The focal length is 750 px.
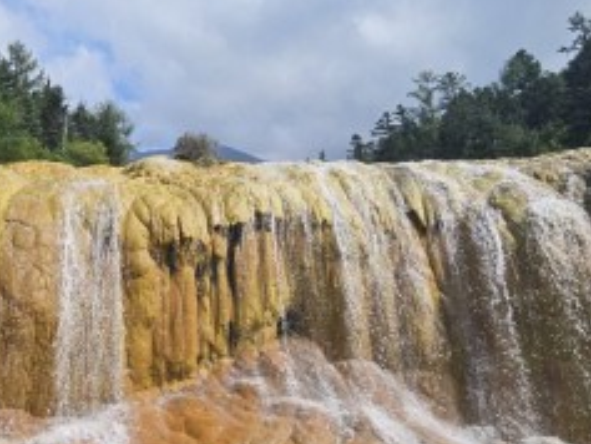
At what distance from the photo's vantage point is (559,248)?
15293mm

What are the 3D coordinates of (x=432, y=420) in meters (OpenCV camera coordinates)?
(2.32, 3.45, 13.82)

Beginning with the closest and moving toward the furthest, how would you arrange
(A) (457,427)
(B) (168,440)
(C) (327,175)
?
(B) (168,440) → (A) (457,427) → (C) (327,175)

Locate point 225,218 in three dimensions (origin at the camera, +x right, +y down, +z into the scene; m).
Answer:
(-1.44, -0.08, 14.97)

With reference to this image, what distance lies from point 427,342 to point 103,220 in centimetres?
655

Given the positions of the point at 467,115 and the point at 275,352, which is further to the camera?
the point at 467,115

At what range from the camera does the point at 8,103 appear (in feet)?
165

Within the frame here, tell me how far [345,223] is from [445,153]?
2264 inches

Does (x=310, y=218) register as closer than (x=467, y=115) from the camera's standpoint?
Yes

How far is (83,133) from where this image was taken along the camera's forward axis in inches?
2836

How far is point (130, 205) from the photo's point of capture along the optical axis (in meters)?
14.5

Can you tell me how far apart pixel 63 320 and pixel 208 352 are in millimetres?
2737

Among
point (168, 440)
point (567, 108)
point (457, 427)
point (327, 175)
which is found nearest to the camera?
point (168, 440)

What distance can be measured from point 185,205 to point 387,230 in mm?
4151

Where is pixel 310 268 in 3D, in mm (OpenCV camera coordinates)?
(231, 888, 15000)

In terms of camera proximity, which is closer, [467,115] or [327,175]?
[327,175]

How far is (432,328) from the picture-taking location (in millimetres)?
14862

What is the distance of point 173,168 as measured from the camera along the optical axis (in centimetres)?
1649

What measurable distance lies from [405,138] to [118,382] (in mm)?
69668

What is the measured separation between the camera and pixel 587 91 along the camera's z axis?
206ft

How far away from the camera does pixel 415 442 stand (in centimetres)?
1251

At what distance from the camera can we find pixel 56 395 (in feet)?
39.9

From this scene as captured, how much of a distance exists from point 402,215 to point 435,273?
1.36m
